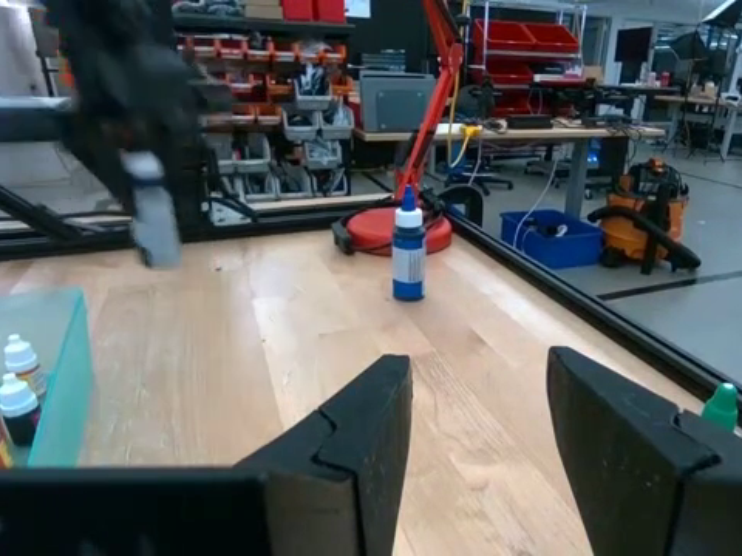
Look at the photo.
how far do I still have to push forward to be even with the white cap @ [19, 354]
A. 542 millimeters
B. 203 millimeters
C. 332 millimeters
B

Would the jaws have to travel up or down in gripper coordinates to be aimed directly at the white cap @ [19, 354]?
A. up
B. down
B

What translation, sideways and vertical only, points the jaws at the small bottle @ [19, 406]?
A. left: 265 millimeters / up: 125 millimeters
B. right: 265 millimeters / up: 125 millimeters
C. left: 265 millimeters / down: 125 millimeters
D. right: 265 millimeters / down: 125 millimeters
C

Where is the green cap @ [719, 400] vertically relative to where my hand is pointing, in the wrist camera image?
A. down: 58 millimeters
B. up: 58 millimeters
A

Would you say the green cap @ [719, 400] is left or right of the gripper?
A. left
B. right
B

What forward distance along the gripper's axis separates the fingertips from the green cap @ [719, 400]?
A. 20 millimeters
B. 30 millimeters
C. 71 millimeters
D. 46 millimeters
C

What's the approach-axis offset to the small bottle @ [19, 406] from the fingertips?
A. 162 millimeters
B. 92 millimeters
A

